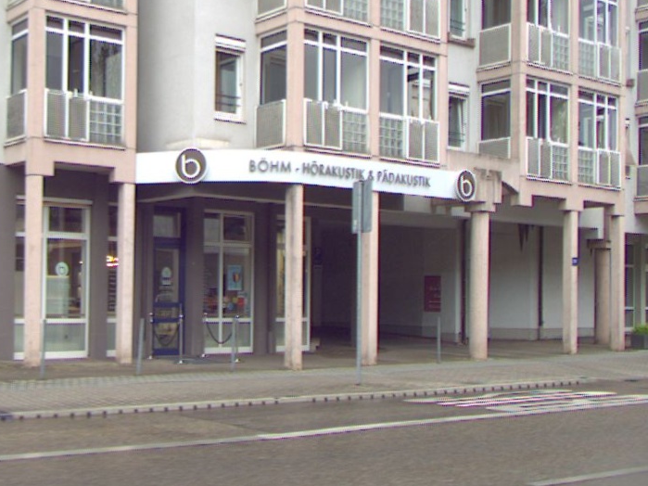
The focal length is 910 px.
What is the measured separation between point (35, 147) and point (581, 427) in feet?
35.7

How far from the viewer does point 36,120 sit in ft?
56.6

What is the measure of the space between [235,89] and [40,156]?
4609mm

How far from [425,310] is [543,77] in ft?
27.4

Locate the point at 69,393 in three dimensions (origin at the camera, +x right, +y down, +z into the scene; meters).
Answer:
(-3.73, 2.15, 13.02)

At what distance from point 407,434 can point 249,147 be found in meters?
9.22

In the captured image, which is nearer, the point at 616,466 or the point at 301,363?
the point at 616,466

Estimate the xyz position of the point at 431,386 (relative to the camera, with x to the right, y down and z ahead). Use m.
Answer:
(1.78, 2.41, 16.73)

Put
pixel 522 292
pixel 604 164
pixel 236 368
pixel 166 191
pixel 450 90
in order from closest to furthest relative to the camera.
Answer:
pixel 236 368 < pixel 166 191 < pixel 450 90 < pixel 604 164 < pixel 522 292

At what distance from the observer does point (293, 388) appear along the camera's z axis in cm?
1525

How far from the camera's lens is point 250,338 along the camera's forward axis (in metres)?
22.7

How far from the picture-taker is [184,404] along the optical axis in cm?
1323

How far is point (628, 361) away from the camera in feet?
75.6

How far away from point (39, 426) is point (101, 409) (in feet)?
6.19

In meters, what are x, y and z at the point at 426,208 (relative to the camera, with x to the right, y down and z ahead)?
(2.42, -0.81, 23.87)

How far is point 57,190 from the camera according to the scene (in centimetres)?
1890

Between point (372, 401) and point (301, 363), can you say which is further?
point (301, 363)

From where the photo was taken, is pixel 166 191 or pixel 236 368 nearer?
pixel 236 368

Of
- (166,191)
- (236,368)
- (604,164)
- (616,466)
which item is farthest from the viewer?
(604,164)

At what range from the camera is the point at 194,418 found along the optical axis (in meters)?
11.7

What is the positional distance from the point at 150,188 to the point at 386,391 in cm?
684

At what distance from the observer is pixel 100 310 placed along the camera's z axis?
1946cm

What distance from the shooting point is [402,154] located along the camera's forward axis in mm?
21317
